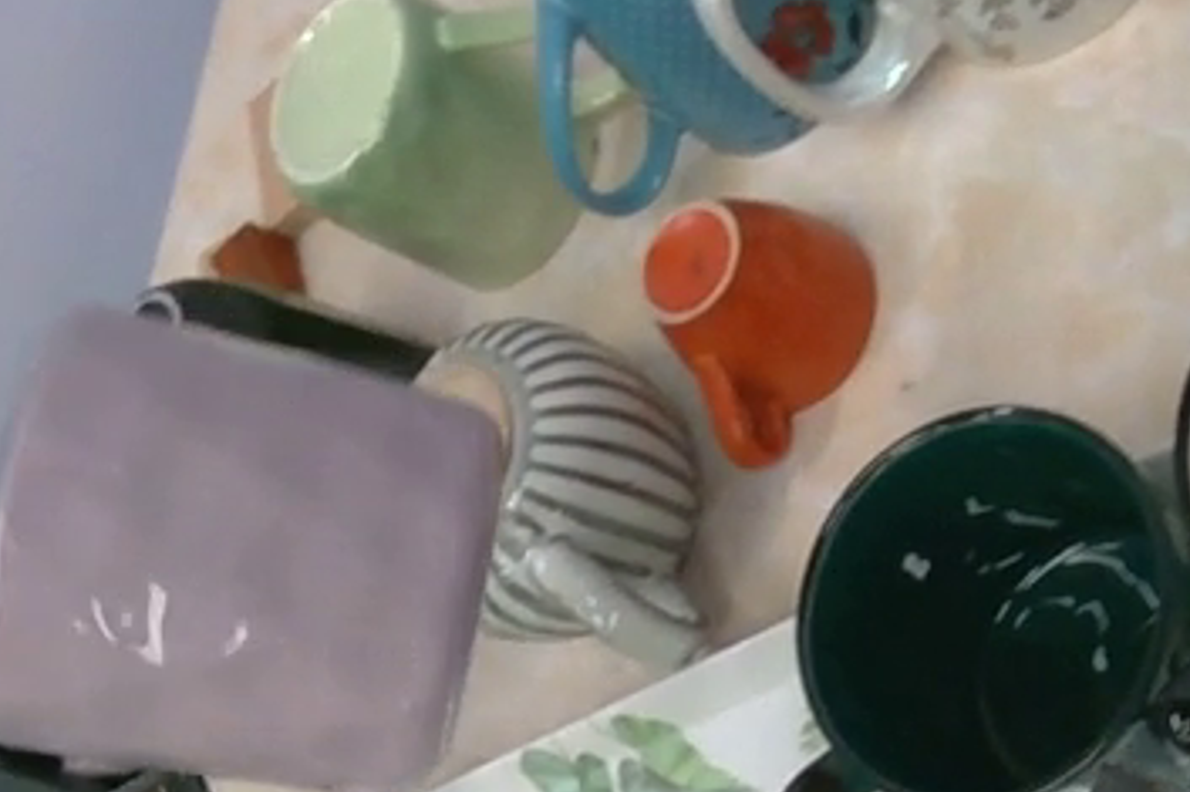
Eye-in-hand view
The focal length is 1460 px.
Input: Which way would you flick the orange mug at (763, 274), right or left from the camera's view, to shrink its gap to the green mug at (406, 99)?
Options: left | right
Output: left
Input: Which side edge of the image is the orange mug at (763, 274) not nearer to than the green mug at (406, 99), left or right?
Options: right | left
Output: left
